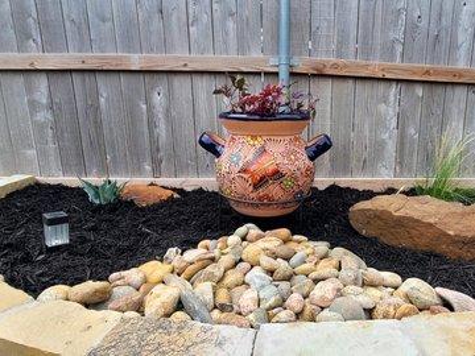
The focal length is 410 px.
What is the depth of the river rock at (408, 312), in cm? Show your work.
Opposite edges: (393, 316), (419, 309)
Physical size ≈ 8.8 cm
Apparent size = √((419 − 393)² + (316 − 309)²) = 27 px
Distance = focal length × physical size ÷ apparent size = 410 × 8.8 ÷ 27 = 133.6 cm
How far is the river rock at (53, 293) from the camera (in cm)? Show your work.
Opposite edges: (37, 296), (68, 294)
Physical size ≈ 10.8 cm
Apparent size = √((68 − 37)² + (296 − 294)²) = 31 px
Distance = focal length × physical size ÷ apparent size = 410 × 10.8 ÷ 31 = 142.8 cm
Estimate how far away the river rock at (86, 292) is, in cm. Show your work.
Opposite edges: (66, 292), (111, 292)
Physical size ≈ 15.8 cm
Apparent size = 111 − 66 = 45 px
Distance = focal length × physical size ÷ apparent size = 410 × 15.8 ÷ 45 = 144.0 cm
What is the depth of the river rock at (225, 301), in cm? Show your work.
Opposite edges: (224, 288), (224, 311)
Physical size ≈ 8.5 cm
Apparent size = 311 − 288 = 23 px
Distance = focal length × physical size ÷ apparent size = 410 × 8.5 ÷ 23 = 151.5 cm
